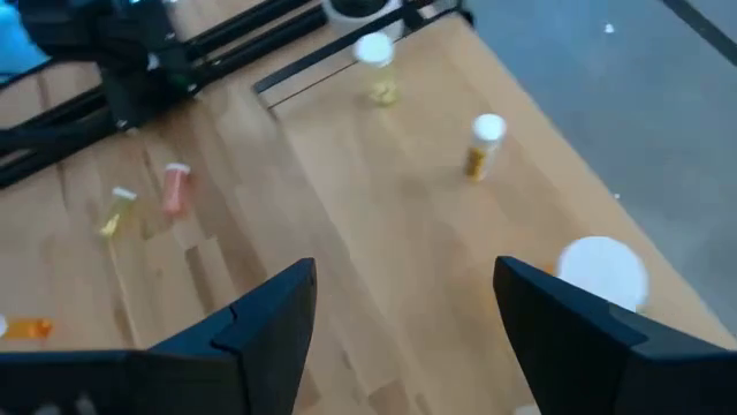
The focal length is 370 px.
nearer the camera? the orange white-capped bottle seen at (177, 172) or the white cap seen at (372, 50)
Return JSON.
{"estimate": "white cap"}
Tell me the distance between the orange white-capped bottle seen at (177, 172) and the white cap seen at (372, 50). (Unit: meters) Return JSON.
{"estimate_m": 0.330}
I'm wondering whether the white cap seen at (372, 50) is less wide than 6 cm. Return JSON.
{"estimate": true}
